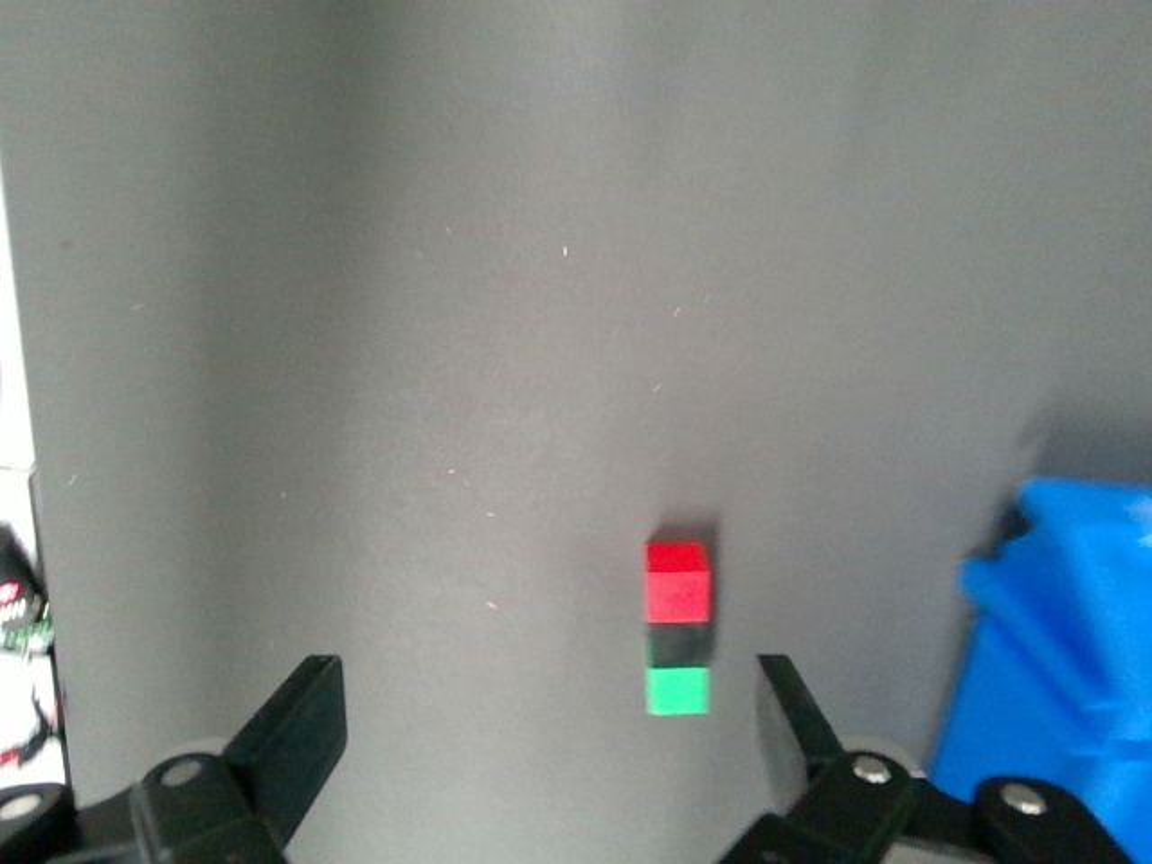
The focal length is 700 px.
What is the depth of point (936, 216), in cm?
36.9
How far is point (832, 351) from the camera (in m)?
0.40
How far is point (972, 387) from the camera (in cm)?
40.0
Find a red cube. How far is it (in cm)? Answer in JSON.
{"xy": [677, 584], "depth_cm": 40.2}
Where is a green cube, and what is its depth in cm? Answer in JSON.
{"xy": [677, 688], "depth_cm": 41.7}
